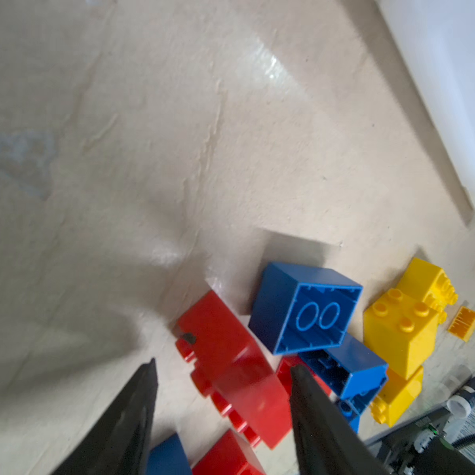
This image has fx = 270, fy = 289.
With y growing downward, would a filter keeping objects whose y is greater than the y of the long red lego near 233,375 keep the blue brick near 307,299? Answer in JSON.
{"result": "no"}
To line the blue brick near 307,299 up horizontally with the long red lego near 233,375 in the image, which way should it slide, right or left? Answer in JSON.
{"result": "left"}
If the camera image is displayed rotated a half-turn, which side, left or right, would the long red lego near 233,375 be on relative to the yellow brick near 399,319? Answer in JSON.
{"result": "right"}
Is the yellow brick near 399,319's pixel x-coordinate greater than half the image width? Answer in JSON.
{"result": "yes"}
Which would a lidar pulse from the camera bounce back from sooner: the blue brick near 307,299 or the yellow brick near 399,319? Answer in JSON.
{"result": "the blue brick"}
